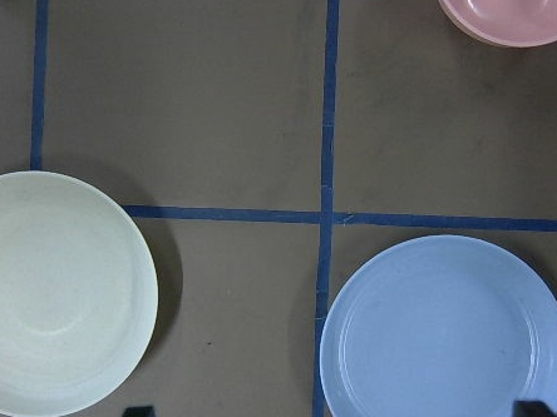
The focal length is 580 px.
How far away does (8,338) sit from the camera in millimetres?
496

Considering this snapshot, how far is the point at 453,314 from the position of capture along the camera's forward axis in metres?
0.486

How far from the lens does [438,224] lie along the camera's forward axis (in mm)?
490

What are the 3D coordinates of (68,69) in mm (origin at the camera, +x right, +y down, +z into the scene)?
(-178, -118, 496)

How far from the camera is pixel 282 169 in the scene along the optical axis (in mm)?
492

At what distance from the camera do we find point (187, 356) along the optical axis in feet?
1.630

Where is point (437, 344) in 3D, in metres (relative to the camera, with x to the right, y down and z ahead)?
(0.133, 0.114, 0.486)

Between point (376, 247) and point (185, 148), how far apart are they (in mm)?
182

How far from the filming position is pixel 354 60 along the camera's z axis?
1.605ft

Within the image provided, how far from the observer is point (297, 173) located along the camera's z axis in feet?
1.615

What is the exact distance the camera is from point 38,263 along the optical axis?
0.494m

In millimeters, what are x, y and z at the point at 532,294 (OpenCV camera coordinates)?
(208, 71, 474)

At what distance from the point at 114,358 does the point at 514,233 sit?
1.150 ft

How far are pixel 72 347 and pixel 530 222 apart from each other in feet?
1.310

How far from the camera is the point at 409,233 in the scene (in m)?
0.490

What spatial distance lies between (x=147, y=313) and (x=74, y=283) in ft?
0.230

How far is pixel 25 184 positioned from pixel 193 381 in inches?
8.42

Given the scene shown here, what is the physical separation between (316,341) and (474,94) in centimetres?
24.7
